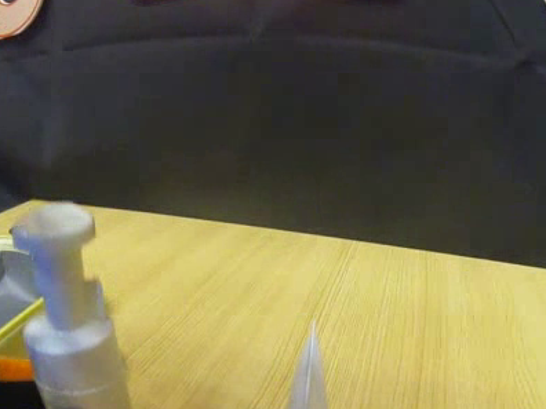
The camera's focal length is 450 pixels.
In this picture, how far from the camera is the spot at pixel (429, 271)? 21.1 inches
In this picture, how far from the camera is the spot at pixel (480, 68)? 18.4 inches
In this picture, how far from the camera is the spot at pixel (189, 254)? 22.6 inches
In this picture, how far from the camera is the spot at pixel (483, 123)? 19.6 inches
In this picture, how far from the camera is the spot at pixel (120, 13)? 22.2 inches
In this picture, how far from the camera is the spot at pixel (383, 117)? 21.1 inches
